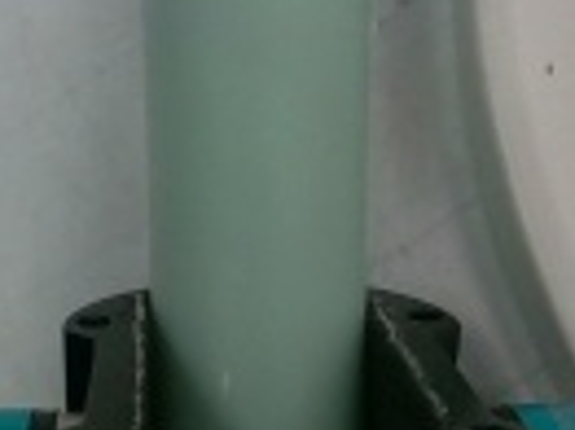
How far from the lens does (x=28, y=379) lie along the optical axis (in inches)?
4.32

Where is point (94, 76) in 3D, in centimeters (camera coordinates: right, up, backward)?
(-2.4, 1.7, -11.7)

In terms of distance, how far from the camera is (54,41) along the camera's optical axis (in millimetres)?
118

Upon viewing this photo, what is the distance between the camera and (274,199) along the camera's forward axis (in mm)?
86

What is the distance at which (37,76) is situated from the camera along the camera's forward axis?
0.118 m

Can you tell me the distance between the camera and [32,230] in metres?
0.114

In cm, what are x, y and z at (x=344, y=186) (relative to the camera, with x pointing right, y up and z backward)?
(0.5, 0.2, -8.8)

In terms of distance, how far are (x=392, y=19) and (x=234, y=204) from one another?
3.9 centimetres

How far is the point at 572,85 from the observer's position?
0.098 m

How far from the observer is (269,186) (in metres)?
0.086

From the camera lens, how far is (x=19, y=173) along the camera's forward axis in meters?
0.115

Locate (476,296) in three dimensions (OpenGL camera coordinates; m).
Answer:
(0.020, -0.009, -0.107)

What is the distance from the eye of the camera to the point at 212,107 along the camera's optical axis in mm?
87
